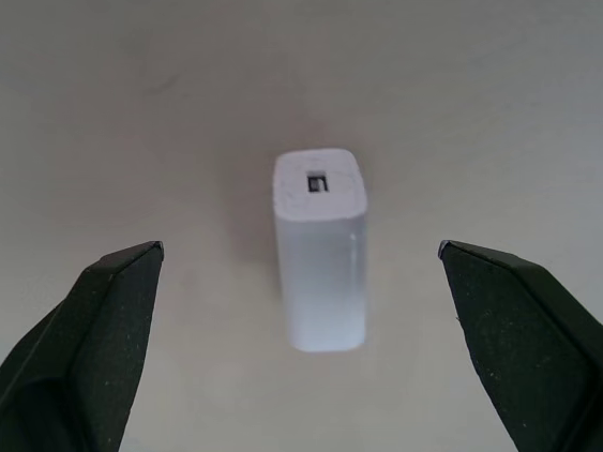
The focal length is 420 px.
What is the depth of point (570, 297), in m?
0.069
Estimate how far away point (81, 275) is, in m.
0.075
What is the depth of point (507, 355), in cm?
7.6
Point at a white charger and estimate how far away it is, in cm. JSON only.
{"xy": [319, 247], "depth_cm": 10.5}
